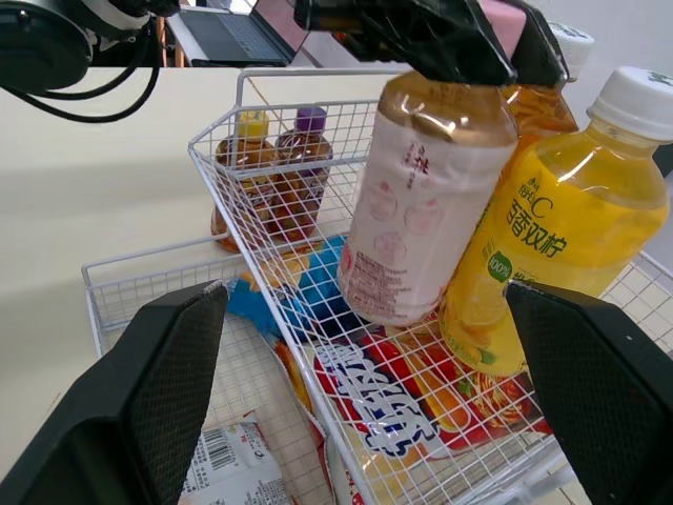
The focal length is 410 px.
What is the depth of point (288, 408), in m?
0.351
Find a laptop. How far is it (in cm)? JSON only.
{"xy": [216, 26], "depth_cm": 125.4}
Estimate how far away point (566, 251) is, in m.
0.174
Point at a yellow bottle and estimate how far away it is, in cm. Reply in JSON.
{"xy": [580, 202], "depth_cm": 16.2}
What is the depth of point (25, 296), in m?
0.366
